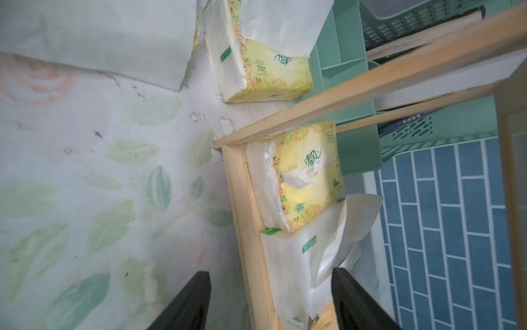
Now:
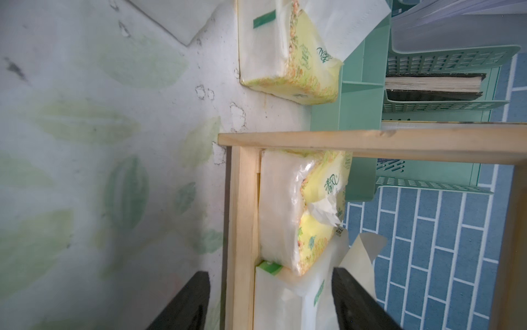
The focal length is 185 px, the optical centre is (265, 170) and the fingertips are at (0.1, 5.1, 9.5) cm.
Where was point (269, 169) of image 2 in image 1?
[251, 157]
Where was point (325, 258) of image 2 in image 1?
[319, 220]
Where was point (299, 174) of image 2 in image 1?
[266, 154]
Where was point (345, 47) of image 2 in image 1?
[308, 43]
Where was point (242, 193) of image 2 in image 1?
[235, 178]
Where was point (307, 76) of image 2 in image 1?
[268, 81]
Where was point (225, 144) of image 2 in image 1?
[217, 147]
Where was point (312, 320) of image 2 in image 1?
[303, 264]
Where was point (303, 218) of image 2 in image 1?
[284, 188]
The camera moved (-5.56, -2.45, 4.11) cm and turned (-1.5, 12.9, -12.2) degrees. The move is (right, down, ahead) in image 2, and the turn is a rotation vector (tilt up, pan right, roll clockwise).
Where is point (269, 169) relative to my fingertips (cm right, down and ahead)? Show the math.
In image 1: (251, 157)
Lens distortion: small
With the camera's turn undone = (251, 157) rotated by (1.5, -12.9, 12.2) degrees = (212, 144)
Disparity in x = 212 - 269 = -57 px
Pixels from centre = 212 - 265 = -53 px
Depth = (focal length × move right - pixels from centre × move ahead) / disparity = (185 × (-5.56) - (-53) × 4.11) / (-57) = (-1028.6 - (-217.83)) / (-57) = -810.77 / (-57) = 14.2 cm
Right of the camera = (x - centre x) × depth / focal length = (269 - 265) × 14.2 / 185 = 0.3 cm
Down from the camera = (y - centre y) × depth / focal length = (169 - 170) × 14.2 / 185 = -0.1 cm
From the fingertips = (right, down, depth) - fingertips = (0.3, -0.1, 14.2) - (0.1, 5.1, 9.5) = (0.2, -5.2, 4.7) cm
Is that point where the fingertips would close? no
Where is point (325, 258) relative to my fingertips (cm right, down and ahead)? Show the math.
In image 1: (319, 220)
Lens distortion: small
With the camera's turn undone = (319, 220) rotated by (1.5, -12.9, 12.2) degrees = (265, 219)
Disparity in x = 265 - 325 = -60 px
Pixels from centre = 265 - 265 = 0 px
Depth = (focal length × move right - pixels from centre × move ahead) / disparity = (185 × (-5.56) - 0 × 4.11) / (-60) = (-1028.6 - 0) / (-60) = -1028.6 / (-60) = 17.1 cm
Right of the camera ≈ 5.5 cm
Down from the camera ≈ 7.5 cm
From the fingertips = (right, down, depth) - fingertips = (5.5, 7.5, 17.1) - (0.1, 5.1, 9.5) = (5.4, 2.4, 7.6) cm
Is that point where the fingertips would close? no
